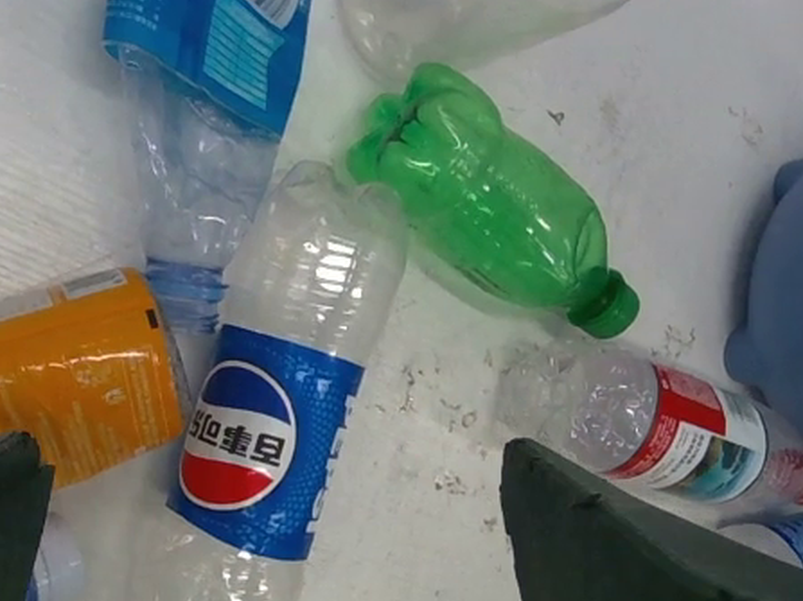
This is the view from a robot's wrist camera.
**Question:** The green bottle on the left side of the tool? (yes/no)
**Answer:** No.

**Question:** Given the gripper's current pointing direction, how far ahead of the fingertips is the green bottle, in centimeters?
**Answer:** Something like 16.4 cm.

